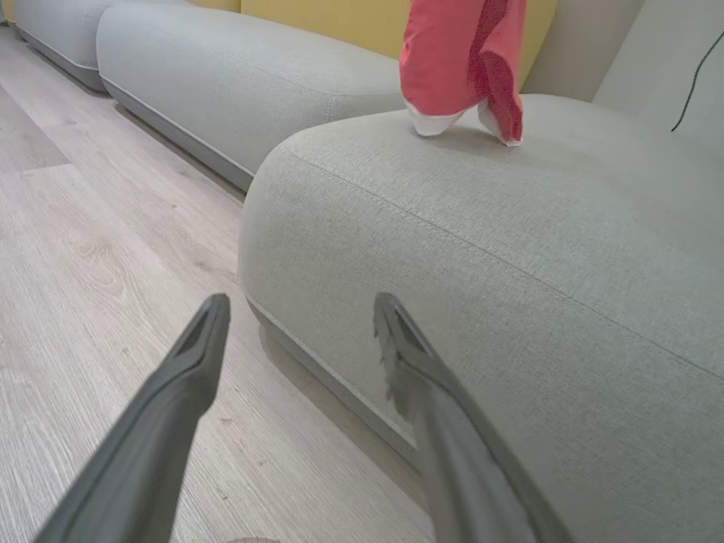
Query: Tell me how far into the scene the seat @ [510, 250] sits, measured from the camera. Reply in plain English.
Result: It's about 0.344 m away.
Query: Tell me which of the point at [550, 381] and the point at [76, 450] sits nearer to the lens. Reply in plain English.
Result: The point at [550, 381] is in front.
Query: The point at [241, 182]: less than 0.5 m from camera?
Result: no
Query: Check the photo: how much farther is the point at [282, 117] than the point at [429, 133]? Reply in plain English.
Result: Something like 0.263 m.
Query: So which is further, the point at [588, 60] or the point at [567, 412]? Reply in plain English.
Result: The more distant is the point at [588, 60].
Query: How far apart are the point at [241, 182] and the point at [588, 60] in real space, point to point? Reply in plain English.
Result: Estimated: 1.074 m.
